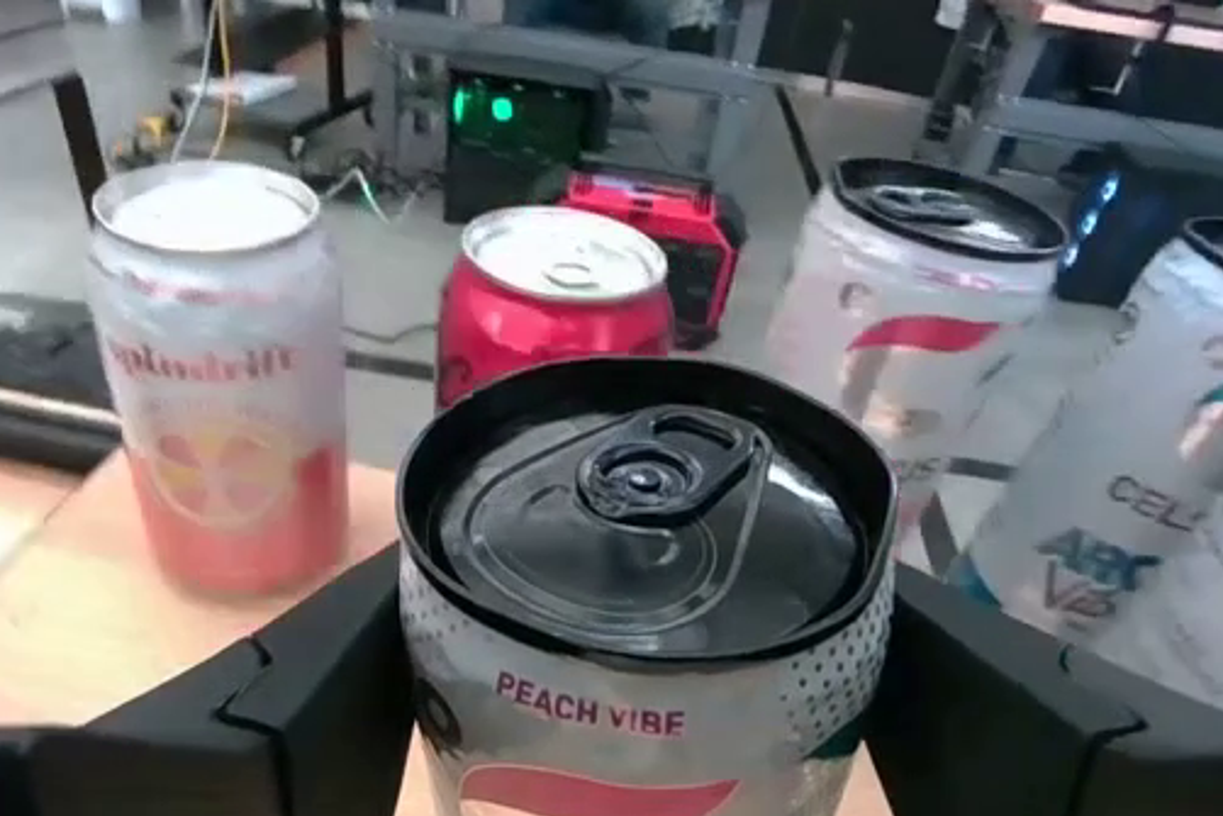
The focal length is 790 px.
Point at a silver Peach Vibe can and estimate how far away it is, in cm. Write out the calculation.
Position in the image: (639, 636)
Endpoints: (403, 617), (890, 617)
Apparent size = 890 - 403 = 487 px
Physical size: about 4.9 cm
Distance from the camera = focal length * physical size / apparent size = 790 * 4.9 / 487 = 7.9 cm
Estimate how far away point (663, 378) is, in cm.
10.3
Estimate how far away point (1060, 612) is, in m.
0.22
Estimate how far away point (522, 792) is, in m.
0.08
